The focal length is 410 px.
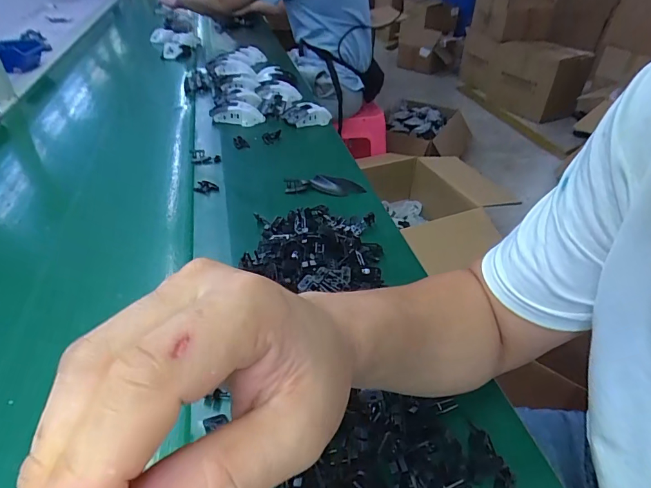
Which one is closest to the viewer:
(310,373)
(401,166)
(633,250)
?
(310,373)

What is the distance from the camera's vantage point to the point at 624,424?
12.09 inches

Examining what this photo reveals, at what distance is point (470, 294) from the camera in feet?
1.150

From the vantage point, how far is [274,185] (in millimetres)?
674

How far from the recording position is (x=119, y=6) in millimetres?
2049

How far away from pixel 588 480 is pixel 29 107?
1.301 meters

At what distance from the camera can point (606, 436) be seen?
32.0 centimetres

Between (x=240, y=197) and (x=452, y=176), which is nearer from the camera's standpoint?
(x=240, y=197)

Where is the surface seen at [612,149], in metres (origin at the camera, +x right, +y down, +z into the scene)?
(0.186, -0.062, 0.266)

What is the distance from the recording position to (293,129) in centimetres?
85.9

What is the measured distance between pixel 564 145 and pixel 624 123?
2056 millimetres

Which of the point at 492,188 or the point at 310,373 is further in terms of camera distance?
the point at 492,188

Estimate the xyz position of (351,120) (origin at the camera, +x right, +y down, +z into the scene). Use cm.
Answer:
(9.5, -44.9, 149.1)

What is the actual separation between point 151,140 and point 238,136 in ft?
0.565

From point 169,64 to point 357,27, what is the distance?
548mm

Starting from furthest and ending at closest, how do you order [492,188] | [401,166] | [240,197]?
[492,188] → [401,166] → [240,197]

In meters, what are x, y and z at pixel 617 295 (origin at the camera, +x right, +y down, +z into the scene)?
(0.199, 0.035, 0.281)

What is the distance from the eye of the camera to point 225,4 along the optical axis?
45.92 inches

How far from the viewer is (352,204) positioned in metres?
0.649

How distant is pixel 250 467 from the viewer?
126 millimetres

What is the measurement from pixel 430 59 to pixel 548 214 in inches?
104.48

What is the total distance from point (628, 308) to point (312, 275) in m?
0.283

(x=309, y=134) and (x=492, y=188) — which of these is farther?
(x=492, y=188)
